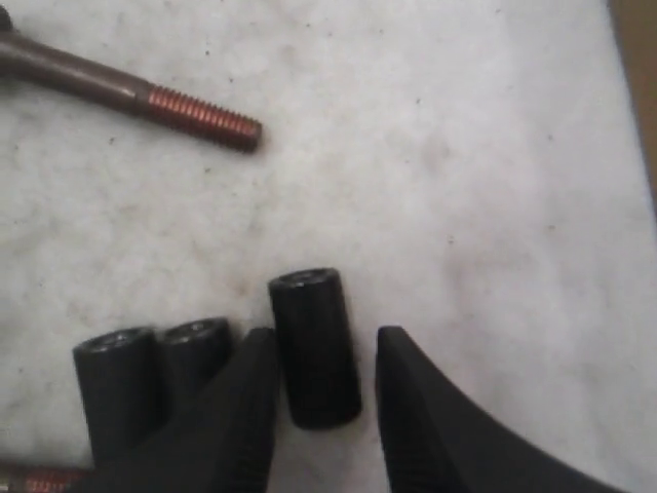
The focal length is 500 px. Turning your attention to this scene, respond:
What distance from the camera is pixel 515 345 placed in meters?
0.136

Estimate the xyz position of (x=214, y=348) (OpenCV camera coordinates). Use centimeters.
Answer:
(-2.6, 2.8, 11.4)

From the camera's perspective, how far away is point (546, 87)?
0.438 ft

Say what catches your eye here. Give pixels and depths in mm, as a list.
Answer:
- black sleeve [313,346]: 113 mm
- loose bolt [133,98]: 117 mm

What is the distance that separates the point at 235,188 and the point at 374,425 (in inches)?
2.83

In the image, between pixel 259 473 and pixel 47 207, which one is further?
pixel 47 207

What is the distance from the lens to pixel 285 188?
12.9 cm

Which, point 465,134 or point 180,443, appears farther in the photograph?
point 465,134

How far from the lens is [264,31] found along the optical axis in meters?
0.127

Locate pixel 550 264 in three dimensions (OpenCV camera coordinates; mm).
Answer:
(60, 11, 136)

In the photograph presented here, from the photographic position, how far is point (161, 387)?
0.117 meters

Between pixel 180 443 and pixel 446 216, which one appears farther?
pixel 446 216

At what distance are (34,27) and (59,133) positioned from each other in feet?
0.086

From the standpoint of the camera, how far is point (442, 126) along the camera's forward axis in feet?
0.433

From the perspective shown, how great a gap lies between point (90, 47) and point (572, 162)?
12.7cm

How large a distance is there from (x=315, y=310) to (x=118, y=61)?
7.8 cm

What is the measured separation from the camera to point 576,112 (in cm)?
13.4

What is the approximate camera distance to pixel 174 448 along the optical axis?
6.9 centimetres
